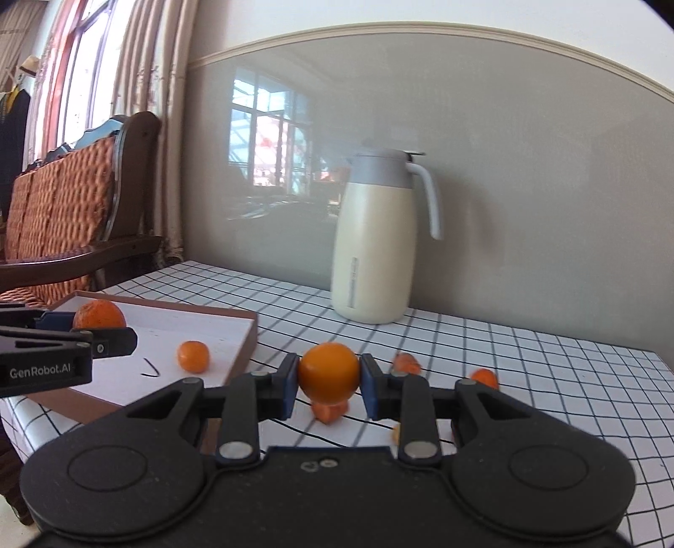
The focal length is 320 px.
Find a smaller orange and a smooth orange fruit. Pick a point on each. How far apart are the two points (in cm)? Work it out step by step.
Smaller orange: pixel (193, 353), depth ≈ 32.7 cm
Smooth orange fruit: pixel (328, 372), depth ≈ 12.8 cm
Offset across the image ≈ 16.0 cm
Depth offset = 32.7 − 12.8 = 19.9 cm
Total distance = √(offset across the image² + depth offset²) = √(16.0² + 19.9²) = 25.5 cm
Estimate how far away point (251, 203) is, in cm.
69.8
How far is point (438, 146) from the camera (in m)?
0.51
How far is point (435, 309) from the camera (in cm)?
59.6
